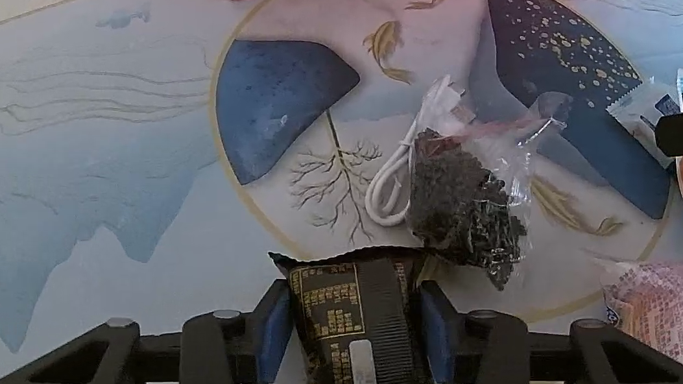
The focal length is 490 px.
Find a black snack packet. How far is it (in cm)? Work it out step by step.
Pixel: (462, 215)
Edges: (411, 177), (521, 239)
Size in pixels = sqrt((521 - 411)^2 + (239 - 177)^2) = 126 px
Physical size: about 4.4 cm
Distance = focal length * physical size / size in pixels = 490 * 4.4 / 126 = 17.1 cm
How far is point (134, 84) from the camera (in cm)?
22.6
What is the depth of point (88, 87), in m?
0.224
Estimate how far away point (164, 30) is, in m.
0.250
